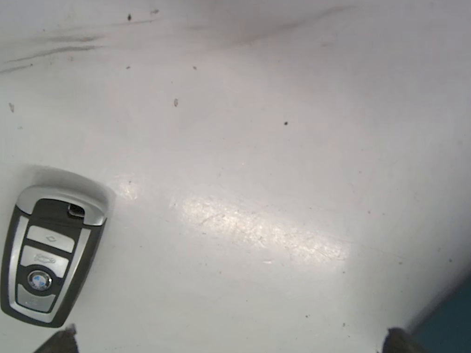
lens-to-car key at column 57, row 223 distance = 144 mm
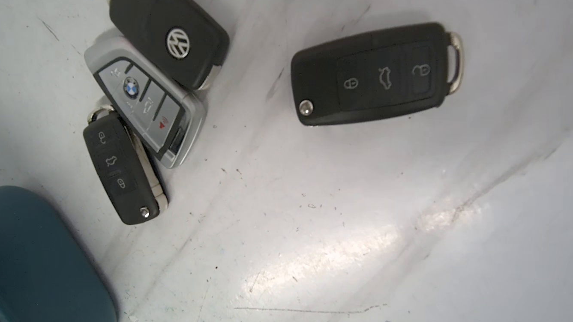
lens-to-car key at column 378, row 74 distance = 117 mm
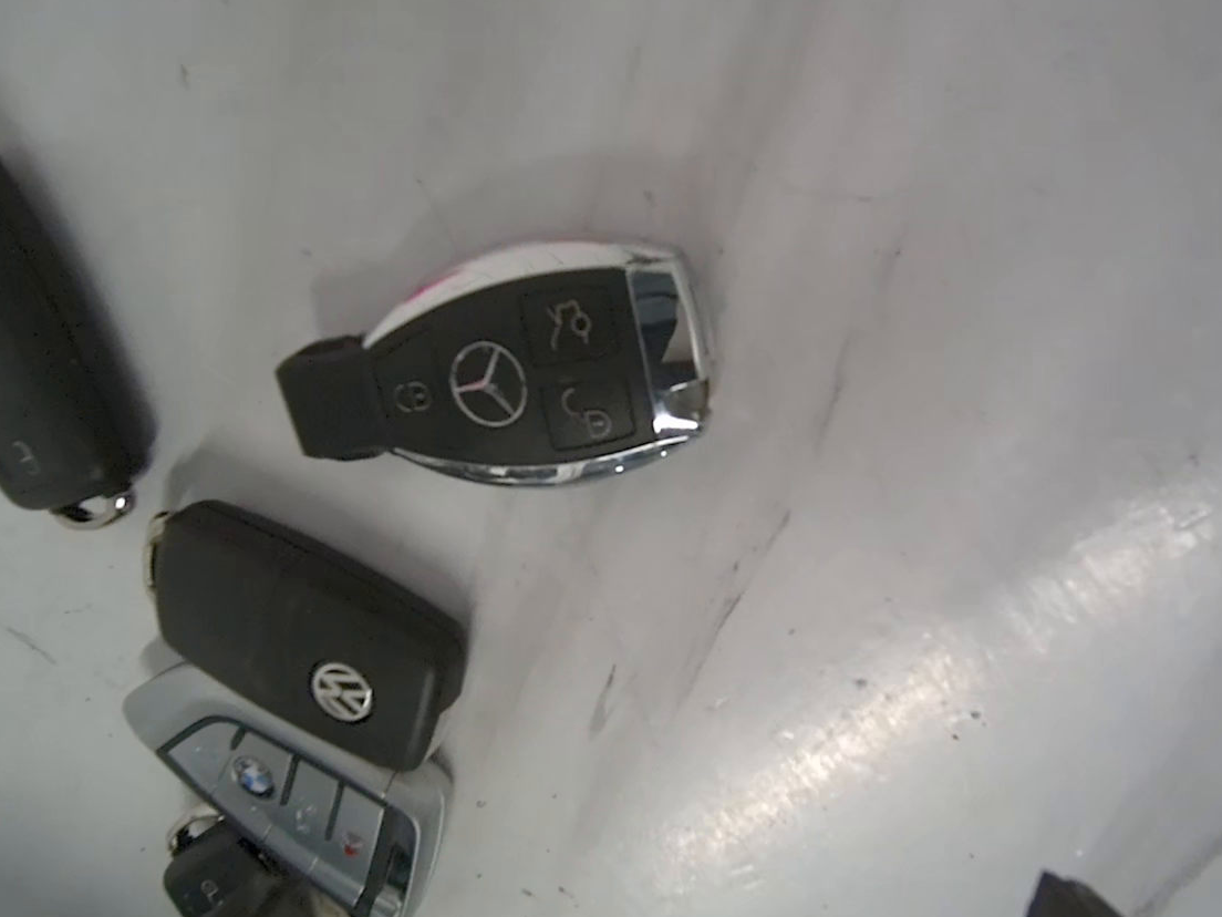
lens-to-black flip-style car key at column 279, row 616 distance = 138 mm
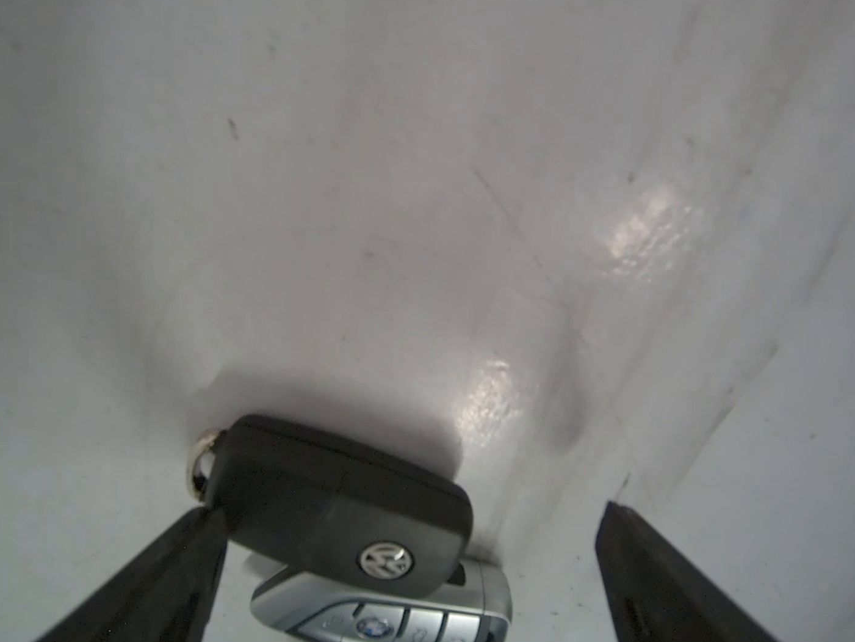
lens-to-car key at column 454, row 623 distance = 116 mm
